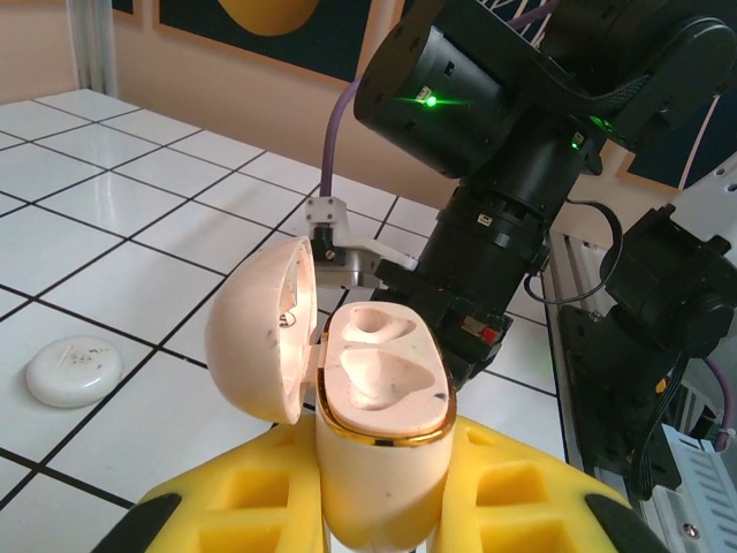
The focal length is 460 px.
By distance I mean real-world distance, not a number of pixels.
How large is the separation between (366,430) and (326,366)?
1.5 centimetres

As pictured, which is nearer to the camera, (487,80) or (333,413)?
(333,413)

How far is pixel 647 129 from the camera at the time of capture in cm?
20.9

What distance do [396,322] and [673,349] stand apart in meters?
0.328

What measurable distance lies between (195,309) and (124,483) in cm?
14.6

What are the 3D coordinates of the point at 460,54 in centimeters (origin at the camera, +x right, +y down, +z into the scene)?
(4.0, -9.5, 19.2)

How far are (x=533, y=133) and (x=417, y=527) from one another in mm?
209

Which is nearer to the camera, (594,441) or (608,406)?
(594,441)

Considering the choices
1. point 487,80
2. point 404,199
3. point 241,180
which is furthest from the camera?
point 404,199

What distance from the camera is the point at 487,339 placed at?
22.2 cm

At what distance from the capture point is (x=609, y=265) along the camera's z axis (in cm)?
35.7

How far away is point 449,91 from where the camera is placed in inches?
7.68

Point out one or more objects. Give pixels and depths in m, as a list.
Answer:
- disc [73,369]: 0.264 m
- charging case [379,455]: 0.061 m

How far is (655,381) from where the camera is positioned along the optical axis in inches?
14.31

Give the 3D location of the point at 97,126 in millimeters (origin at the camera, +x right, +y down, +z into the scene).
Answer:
(-347, -197, 582)

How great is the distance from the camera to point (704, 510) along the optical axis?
0.316m

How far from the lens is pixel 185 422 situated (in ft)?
0.909

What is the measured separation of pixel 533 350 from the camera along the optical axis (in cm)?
42.2
